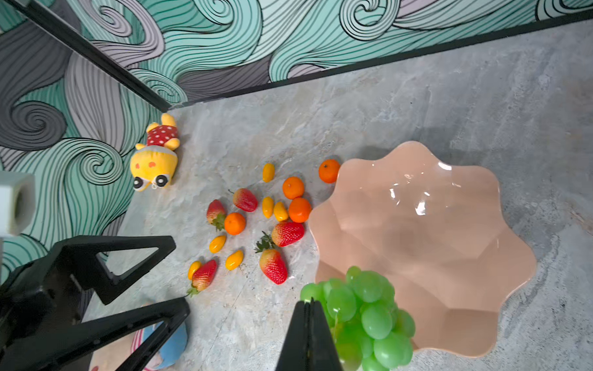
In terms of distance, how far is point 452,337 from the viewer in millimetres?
228

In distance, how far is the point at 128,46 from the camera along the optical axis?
61.3 centimetres

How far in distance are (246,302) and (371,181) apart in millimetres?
297

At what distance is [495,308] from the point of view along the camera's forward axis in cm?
22.5

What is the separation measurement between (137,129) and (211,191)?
402mm

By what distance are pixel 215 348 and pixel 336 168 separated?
1.201 ft

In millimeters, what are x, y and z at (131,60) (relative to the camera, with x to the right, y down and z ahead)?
(-477, -336, 659)

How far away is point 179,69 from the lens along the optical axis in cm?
64.6

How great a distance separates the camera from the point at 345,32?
466 mm

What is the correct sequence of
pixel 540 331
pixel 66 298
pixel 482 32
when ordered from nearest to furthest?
pixel 66 298 → pixel 540 331 → pixel 482 32

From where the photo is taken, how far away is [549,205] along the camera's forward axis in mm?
274

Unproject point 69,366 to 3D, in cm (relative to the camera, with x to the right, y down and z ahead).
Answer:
(-12.3, 9.1, 12.4)

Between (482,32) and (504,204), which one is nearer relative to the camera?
(504,204)

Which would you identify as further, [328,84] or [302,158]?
[328,84]

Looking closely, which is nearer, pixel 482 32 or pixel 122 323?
pixel 122 323

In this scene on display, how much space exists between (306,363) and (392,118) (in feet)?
1.374

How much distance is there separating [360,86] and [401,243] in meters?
0.308

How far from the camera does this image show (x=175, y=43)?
0.579 meters

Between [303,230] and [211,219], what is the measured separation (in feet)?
0.657

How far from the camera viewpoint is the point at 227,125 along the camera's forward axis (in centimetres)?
60.3

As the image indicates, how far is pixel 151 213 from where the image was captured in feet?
1.995

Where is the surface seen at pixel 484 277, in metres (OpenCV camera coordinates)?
(0.216, 0.098, 0.246)

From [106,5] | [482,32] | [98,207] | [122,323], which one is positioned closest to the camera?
[122,323]
